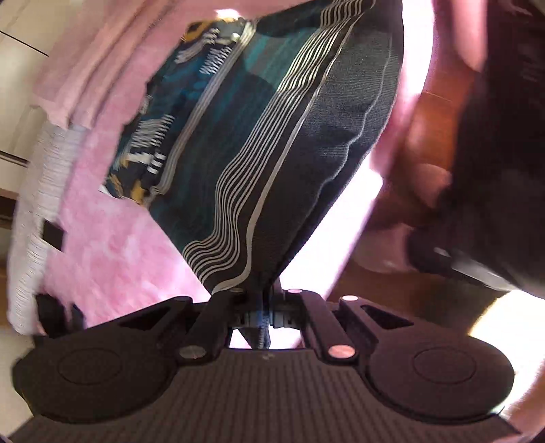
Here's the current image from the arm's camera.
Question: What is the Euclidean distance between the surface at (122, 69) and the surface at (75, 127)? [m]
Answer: 0.267

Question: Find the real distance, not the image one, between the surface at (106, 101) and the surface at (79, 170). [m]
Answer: 0.270

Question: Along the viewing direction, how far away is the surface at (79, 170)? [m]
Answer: 0.725

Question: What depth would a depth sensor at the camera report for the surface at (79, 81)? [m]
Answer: 0.570

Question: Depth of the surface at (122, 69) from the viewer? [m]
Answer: 0.676

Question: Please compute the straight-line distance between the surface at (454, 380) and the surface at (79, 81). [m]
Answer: 1.002

